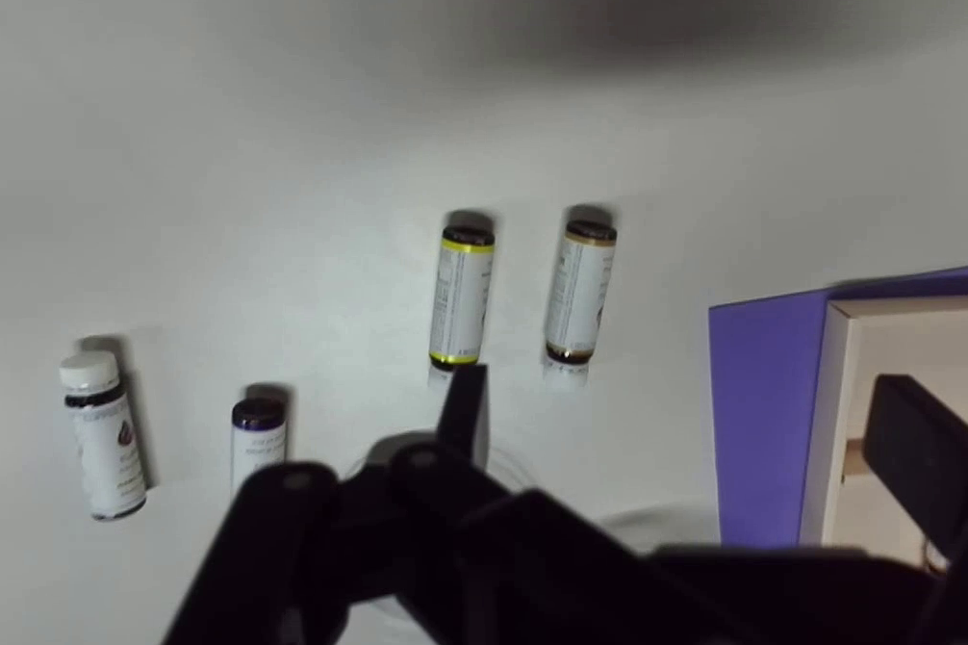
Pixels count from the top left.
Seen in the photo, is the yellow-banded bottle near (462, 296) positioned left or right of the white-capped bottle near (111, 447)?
right
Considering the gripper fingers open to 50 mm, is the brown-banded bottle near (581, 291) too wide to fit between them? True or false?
false
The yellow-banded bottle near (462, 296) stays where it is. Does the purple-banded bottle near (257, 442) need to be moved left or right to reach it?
right
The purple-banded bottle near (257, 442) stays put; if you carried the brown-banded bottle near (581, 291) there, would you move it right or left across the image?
left
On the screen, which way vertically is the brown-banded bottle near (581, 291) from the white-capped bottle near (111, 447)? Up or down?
up
